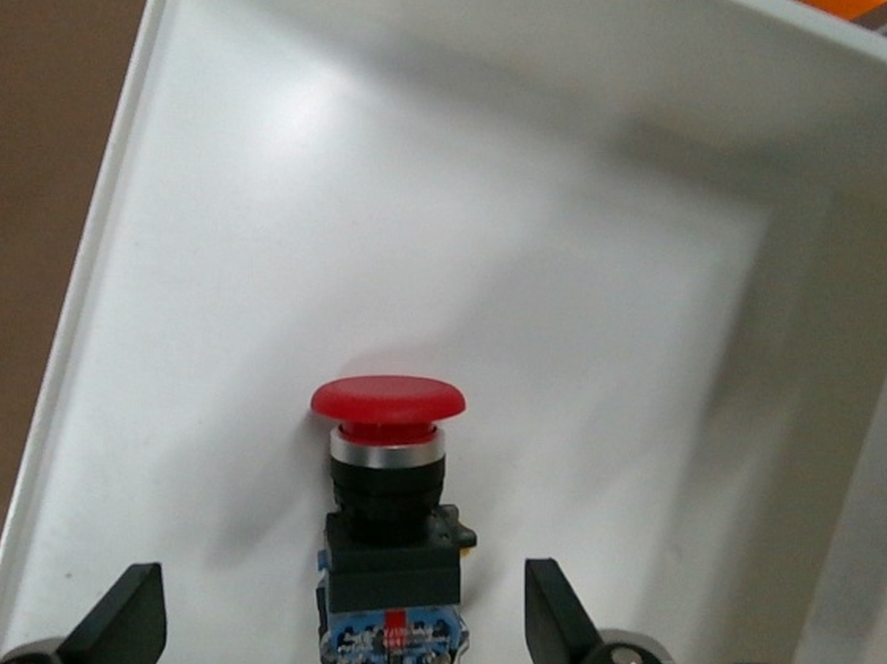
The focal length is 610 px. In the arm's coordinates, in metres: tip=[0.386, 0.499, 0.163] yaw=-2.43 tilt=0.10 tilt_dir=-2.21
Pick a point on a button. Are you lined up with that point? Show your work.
Button: pixel (384, 522)
Going straight down, the gripper lands at: (344, 571)
Error right in the picture ≈ 0.010 m
Error up in the picture ≈ 0.021 m
Picture right, in the arm's axes = (cos(yaw), sin(yaw)) = (cos(-2.43), sin(-2.43)) = (-0.757, -0.653)
Picture up, in the arm's axes = (-sin(yaw), cos(yaw)) = (0.653, -0.757)
Move = error right × picture right + error up × picture up = 0.010 × (-0.757, -0.653) + 0.021 × (0.653, -0.757) = (0.006, -0.022) m
New position = tip + move = (0.386, 0.499) + (0.006, -0.022) = (0.392, 0.477) m
Length of the move = √(0.006² + (-0.022)²) = 0.023 m
Lined up (within 0.02 m)? 0.023 ≥ 0.02, so no
